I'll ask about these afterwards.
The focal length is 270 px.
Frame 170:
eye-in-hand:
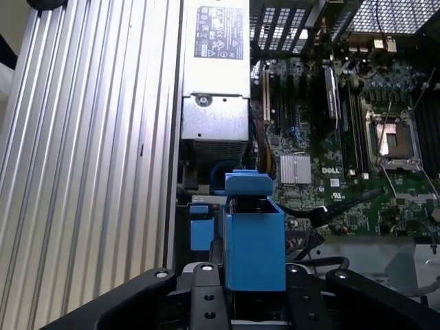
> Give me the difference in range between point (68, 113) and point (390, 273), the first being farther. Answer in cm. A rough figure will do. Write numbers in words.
ten centimetres
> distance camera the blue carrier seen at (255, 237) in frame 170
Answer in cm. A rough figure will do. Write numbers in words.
ten centimetres
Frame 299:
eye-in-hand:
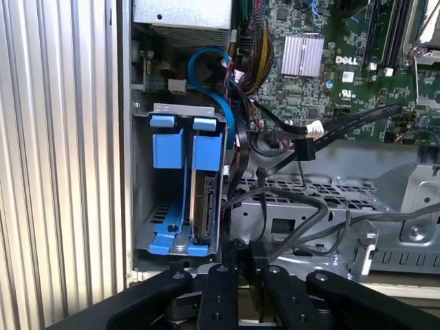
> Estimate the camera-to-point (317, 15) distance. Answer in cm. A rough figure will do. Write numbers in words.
thirty centimetres
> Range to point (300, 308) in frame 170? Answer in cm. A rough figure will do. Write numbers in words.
nine centimetres
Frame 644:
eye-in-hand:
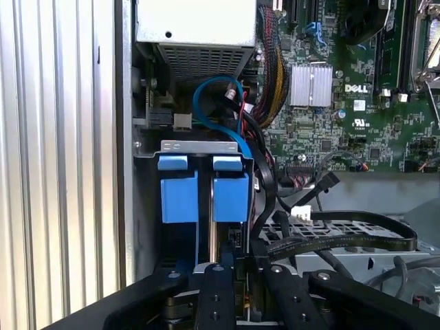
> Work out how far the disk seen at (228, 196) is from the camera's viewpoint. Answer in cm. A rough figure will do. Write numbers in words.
sixteen centimetres
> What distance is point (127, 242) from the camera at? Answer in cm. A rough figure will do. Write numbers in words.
fifteen centimetres
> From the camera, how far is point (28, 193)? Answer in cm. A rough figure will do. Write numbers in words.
thirty centimetres
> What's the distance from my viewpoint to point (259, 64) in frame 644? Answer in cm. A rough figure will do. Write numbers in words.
twenty-eight centimetres
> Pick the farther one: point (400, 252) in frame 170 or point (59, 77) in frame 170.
point (59, 77) in frame 170
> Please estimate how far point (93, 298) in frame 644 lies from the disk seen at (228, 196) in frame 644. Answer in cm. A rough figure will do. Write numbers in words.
twenty-six centimetres
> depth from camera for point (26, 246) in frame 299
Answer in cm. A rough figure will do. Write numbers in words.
forty centimetres
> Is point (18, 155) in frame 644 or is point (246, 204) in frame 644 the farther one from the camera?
point (18, 155) in frame 644
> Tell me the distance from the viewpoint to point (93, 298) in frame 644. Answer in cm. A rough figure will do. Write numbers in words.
thirty-two centimetres
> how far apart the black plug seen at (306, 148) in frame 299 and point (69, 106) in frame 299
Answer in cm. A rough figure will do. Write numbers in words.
thirty-one centimetres
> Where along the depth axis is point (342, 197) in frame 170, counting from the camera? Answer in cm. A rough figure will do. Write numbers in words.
thirty-nine centimetres
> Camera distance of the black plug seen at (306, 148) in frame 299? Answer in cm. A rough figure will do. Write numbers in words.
sixteen centimetres
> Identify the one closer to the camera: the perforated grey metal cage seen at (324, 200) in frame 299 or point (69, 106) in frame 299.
the perforated grey metal cage seen at (324, 200) in frame 299
